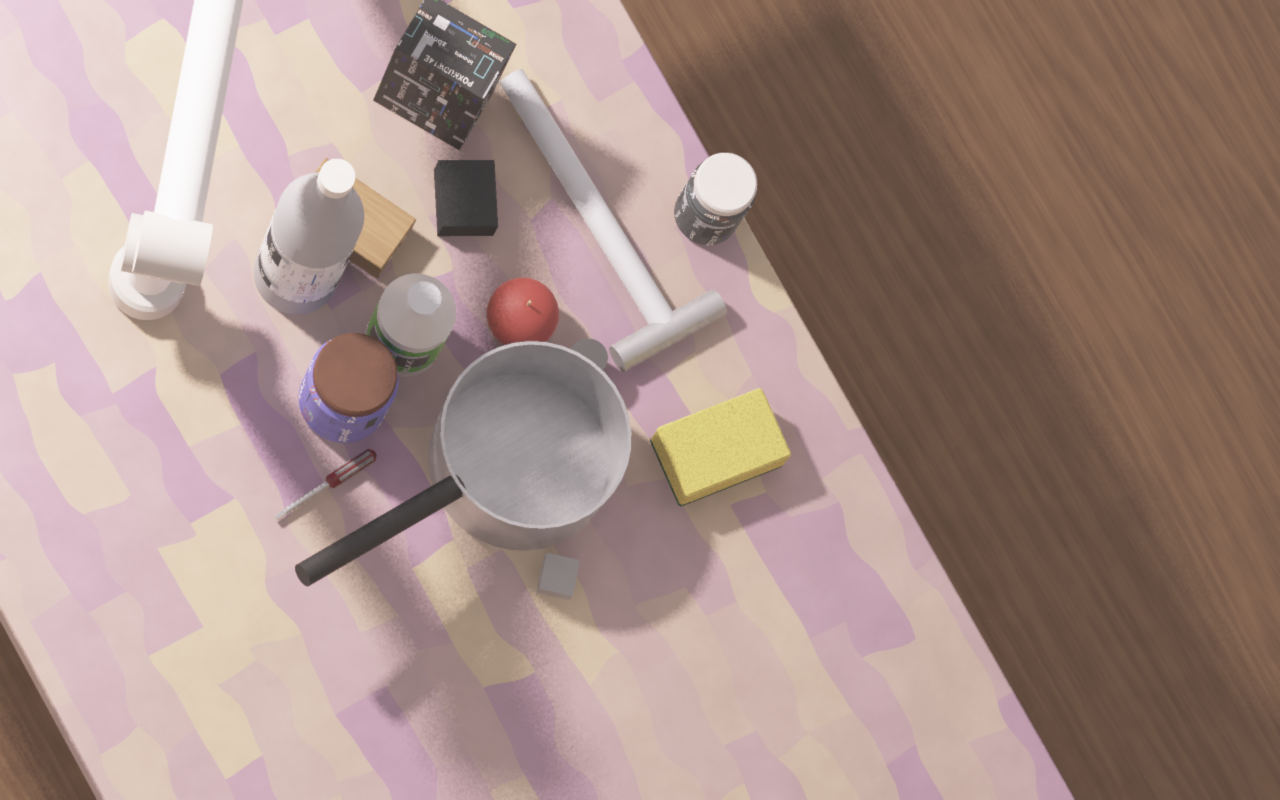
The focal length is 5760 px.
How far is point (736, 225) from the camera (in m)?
5.192
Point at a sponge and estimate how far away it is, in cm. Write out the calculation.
Pixel: (720, 447)
Edge pixels: (662, 469), (777, 424)
Size in the image = √((777 - 662)² + (469 - 424)²) = 123 px
True size ≈ 11.2 cm
Distance from the camera = focal length × true size / size in the image = 5760 × 11.2 / 123 = 524.5 cm
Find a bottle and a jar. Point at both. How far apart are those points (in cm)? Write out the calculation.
Bottle: at (413, 321), depth ≈ 504.5 cm
Jar: at (715, 199), depth ≈ 513.8 cm
Difference in the image plane ≈ 28.8 cm
Depth difference = 513.8 - 504.5 = 9.3 cm
Straight-line distance = √(difference in the image plane² + depth difference²) = √(28.8² + 9.3²) = 30.3 cm
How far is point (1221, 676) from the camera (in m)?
5.946
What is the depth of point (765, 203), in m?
5.991
